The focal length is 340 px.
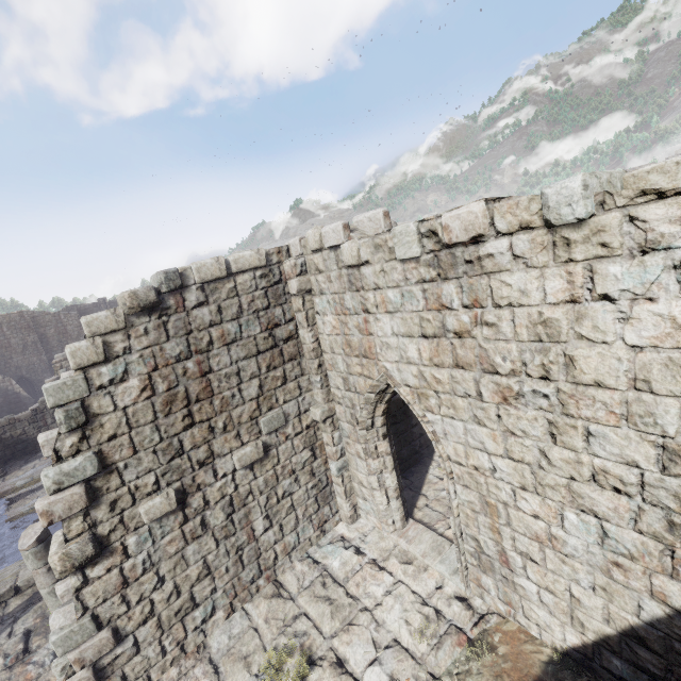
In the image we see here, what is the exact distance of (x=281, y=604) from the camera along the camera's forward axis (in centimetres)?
690

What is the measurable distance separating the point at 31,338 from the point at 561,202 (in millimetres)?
57273

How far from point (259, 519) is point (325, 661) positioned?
2653 millimetres

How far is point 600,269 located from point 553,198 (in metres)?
0.80

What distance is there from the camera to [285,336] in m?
7.33

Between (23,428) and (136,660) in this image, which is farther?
(23,428)

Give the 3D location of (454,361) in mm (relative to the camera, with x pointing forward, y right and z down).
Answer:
(4754, 1597, 290)

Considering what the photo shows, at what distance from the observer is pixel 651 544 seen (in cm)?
357

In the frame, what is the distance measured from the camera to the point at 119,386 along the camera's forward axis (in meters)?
5.64

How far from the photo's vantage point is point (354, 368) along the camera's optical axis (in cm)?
673

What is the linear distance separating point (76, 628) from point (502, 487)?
695 centimetres

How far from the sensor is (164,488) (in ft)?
20.2

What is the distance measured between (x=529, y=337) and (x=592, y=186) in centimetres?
158

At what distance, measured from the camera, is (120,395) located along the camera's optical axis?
18.5 ft

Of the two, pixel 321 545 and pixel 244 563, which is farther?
pixel 321 545

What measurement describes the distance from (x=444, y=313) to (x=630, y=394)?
216cm

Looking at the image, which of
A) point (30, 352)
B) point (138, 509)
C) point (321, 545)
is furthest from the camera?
point (30, 352)

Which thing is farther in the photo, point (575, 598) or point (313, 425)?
point (313, 425)

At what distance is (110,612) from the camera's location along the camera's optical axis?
18.6 ft

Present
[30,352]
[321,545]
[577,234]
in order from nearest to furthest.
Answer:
1. [577,234]
2. [321,545]
3. [30,352]

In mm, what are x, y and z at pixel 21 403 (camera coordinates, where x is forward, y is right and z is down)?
(35594, -33314, 6618)

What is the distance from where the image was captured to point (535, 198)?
342 cm

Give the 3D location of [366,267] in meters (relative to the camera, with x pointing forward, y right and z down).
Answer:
(5.62, 0.43, -1.20)
